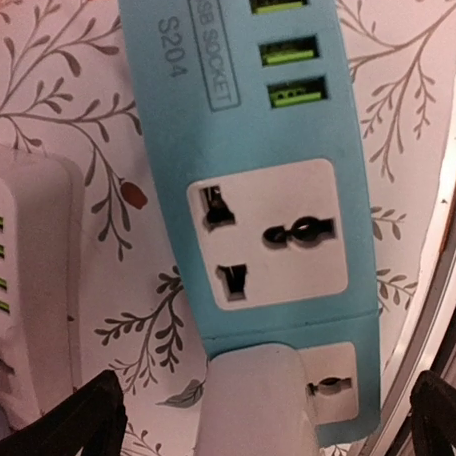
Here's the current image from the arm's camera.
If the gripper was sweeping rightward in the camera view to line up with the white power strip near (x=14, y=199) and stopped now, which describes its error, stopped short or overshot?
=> overshot
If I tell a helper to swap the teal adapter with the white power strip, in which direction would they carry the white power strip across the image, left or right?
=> right
